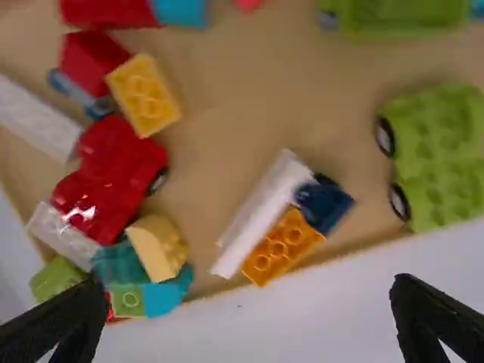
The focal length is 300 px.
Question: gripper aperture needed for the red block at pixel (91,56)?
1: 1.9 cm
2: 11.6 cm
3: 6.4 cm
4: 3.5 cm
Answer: 4

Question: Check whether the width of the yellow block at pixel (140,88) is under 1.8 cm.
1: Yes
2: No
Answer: 2

